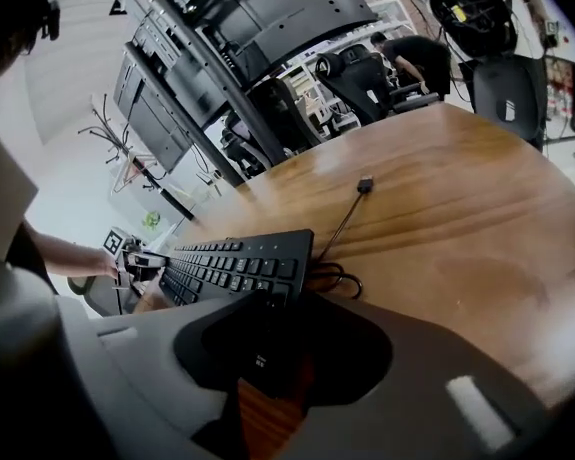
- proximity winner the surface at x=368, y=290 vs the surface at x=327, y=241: surface at x=368, y=290
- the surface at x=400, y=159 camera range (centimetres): 16.2
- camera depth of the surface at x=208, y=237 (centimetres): 38.6
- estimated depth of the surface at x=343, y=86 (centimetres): 65.5
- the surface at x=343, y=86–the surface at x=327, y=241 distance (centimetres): 104.6
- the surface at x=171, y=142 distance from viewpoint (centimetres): 56.1
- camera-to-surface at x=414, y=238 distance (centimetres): 10.3
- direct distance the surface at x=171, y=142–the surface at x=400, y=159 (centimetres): 88.5
